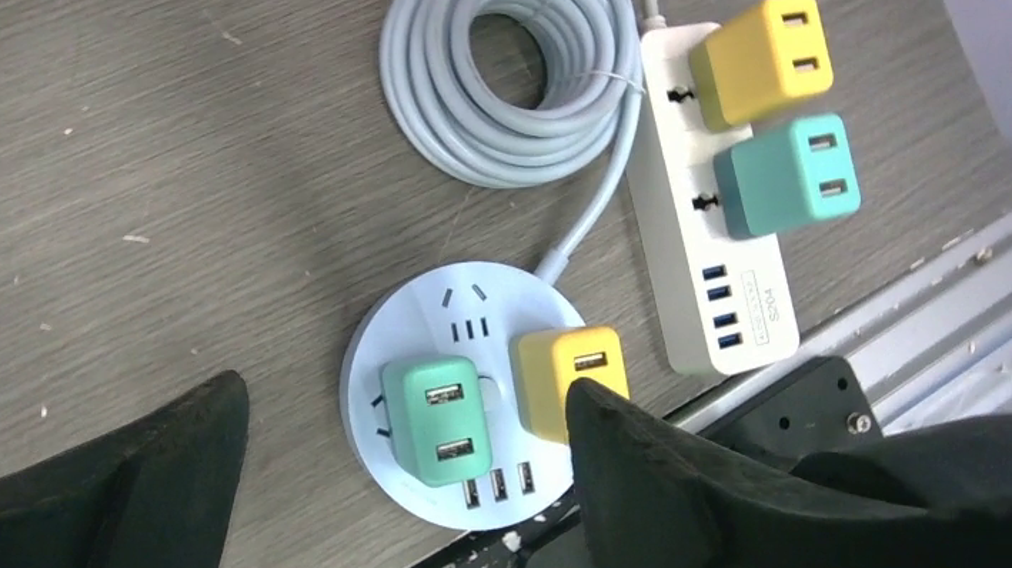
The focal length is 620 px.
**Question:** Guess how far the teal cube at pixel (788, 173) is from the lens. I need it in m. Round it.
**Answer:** Approximately 0.24 m.

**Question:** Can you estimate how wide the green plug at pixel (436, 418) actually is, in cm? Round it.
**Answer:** Approximately 3 cm.

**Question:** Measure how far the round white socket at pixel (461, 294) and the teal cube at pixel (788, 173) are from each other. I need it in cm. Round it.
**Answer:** Approximately 13 cm.

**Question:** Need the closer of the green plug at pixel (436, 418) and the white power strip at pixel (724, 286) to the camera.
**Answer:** The green plug.

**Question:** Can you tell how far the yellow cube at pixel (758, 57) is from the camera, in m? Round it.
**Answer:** Approximately 0.24 m.

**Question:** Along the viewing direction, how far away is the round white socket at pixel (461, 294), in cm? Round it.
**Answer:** Approximately 25 cm.

